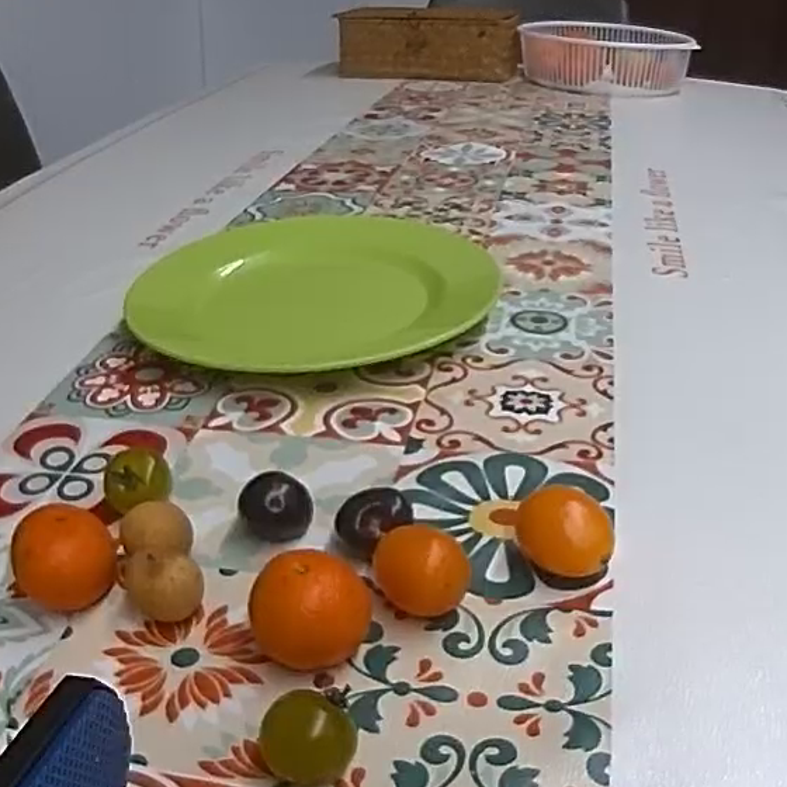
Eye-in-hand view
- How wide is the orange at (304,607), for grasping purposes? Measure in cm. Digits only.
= 3.8
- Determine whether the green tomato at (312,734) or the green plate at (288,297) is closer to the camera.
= green tomato
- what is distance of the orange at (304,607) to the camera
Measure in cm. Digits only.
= 25.8
